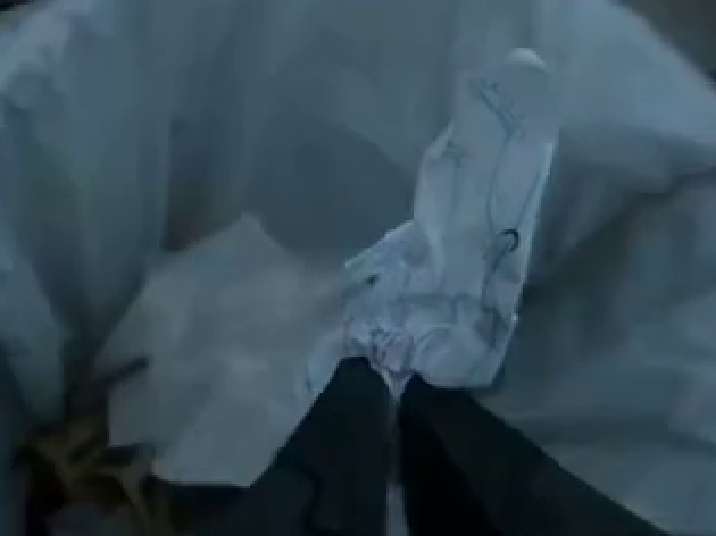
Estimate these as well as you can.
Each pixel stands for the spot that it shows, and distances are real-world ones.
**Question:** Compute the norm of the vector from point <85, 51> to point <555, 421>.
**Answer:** 15.8 centimeters

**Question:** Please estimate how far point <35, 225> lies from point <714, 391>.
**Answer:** 17.7 centimeters

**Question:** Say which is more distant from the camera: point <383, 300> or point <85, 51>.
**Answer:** Point <85, 51>

